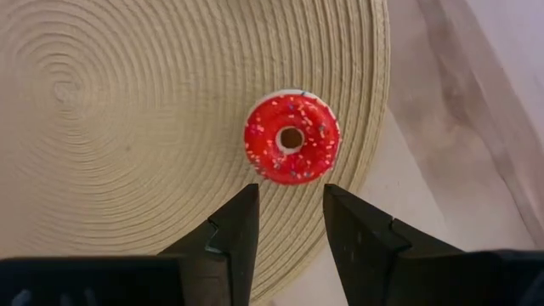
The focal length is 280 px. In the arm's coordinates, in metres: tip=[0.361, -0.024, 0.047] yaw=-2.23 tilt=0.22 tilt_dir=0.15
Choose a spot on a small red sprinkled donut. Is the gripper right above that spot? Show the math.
Small red sprinkled donut: pixel (291, 133)
Where the gripper would land: (301, 176)
Error right in the picture ≈ -0.006 m
Error up in the picture ≈ 0.022 m
Picture right, in the arm's axes = (cos(yaw), sin(yaw)) = (cos(-2.23), sin(-2.23)) = (-0.612, -0.790)
Picture up, in the arm's axes = (-sin(yaw), cos(yaw)) = (0.790, -0.612)
Move = error right * picture right + error up * picture up = -0.006 * (-0.612, -0.790) + 0.022 * (0.790, -0.612) = (0.021, -0.009) m
New position = tip + move = (0.361, -0.024) + (0.021, -0.009) = (0.382, -0.033) m
Distance to move = sqrt(0.021^2 + (-0.009)^2) = 0.023 m
Lined up (within 0.02 m)? 0.023 >= 0.02, so no
